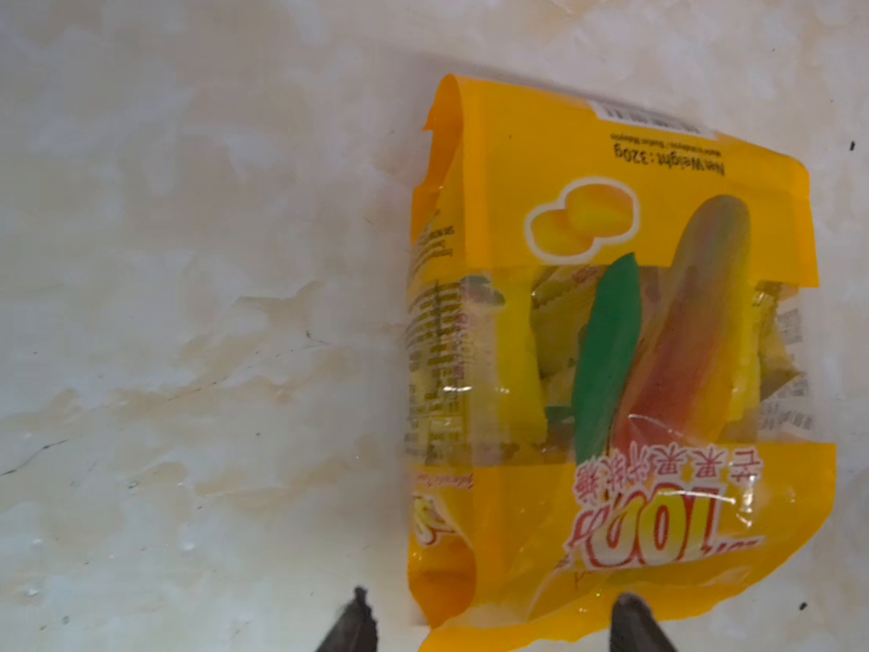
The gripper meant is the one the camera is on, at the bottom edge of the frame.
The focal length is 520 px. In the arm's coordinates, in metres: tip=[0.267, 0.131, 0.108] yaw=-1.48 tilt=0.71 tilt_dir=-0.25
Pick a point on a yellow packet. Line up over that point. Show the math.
Yellow packet: at (618, 460)
Spot straight below the gripper: (408, 533)
Error right in the picture ≈ 0.052 m
Error up in the picture ≈ 0.025 m
Picture right, in the arm's axes = (cos(yaw), sin(yaw)) = (cos(-1.48), sin(-1.48)) = (0.091, -0.996)
Picture up, in the arm's axes = (-sin(yaw), cos(yaw)) = (0.996, 0.091)
Move = error right · picture right + error up · picture up = 0.052 · (0.091, -0.996) + 0.025 · (0.996, 0.091) = (0.030, -0.050) m
Goal = tip + move = (0.267, 0.131) + (0.030, -0.050) = (0.297, 0.081) m
Length of the move = √(0.030² + (-0.050)²) = 0.058 m
Lined up to begin with (within 0.02 m)? 0.058 ≥ 0.02, so no
